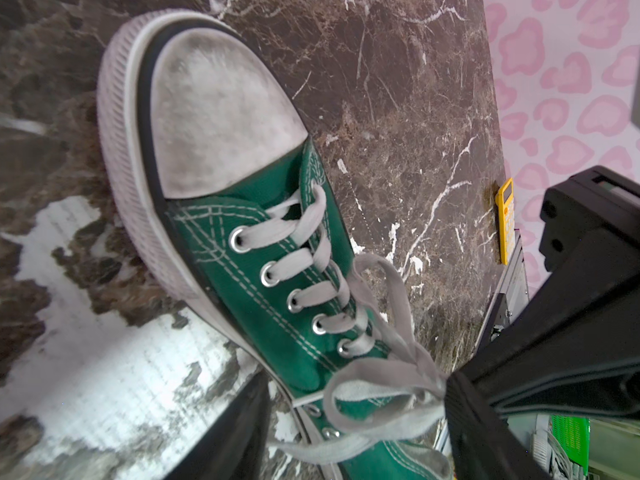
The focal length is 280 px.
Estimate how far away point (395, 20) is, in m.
0.27
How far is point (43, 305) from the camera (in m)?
0.09
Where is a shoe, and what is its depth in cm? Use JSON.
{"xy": [224, 195], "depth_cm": 9.9}
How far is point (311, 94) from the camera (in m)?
0.18
